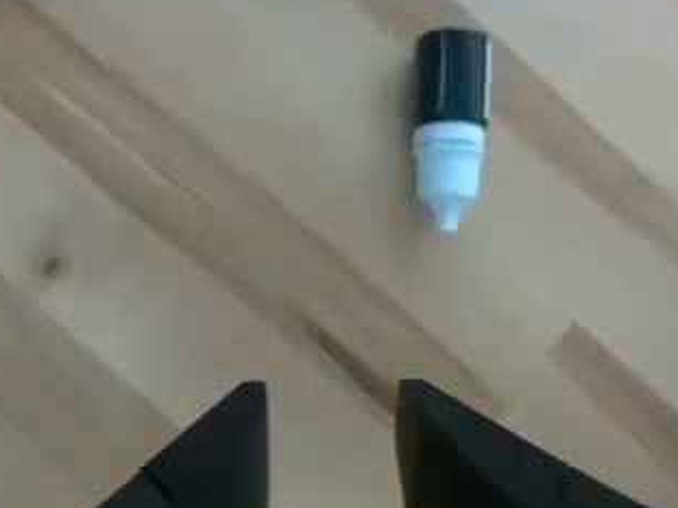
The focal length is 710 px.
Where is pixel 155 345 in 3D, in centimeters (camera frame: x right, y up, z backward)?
(-4.5, -2.2, -16.9)

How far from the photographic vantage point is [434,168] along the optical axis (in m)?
0.174

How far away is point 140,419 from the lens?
0.547 feet

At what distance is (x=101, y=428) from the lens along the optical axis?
165 mm

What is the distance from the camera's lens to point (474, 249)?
0.187m

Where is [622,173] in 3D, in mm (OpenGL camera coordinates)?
(75, 21, -197)

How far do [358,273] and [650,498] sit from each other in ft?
0.318

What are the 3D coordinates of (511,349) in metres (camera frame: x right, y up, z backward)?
(0.044, -0.025, -0.186)

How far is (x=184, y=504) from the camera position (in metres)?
0.065

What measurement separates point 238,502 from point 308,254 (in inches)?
4.28

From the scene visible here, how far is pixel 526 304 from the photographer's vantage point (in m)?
0.188

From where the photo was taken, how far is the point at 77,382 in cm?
16.5

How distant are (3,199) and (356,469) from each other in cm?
10.9

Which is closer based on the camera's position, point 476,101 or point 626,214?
point 476,101

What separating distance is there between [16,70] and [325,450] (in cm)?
12.1

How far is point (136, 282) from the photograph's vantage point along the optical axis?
0.170m

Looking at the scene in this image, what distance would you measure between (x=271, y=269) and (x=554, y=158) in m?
0.081

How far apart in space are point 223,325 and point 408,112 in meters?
0.073

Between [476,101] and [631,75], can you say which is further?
[631,75]

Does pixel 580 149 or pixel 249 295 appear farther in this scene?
pixel 580 149

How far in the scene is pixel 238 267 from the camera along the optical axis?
0.175m
